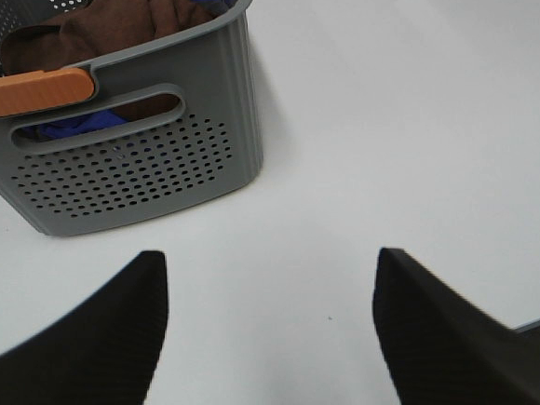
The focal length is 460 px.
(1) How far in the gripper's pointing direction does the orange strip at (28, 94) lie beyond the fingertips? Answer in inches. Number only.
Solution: 7.2
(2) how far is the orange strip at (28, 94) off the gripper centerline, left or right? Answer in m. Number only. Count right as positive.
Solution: -0.146
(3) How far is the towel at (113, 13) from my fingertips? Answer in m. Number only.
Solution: 0.371
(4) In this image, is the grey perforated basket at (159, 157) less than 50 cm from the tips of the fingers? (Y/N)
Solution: Y
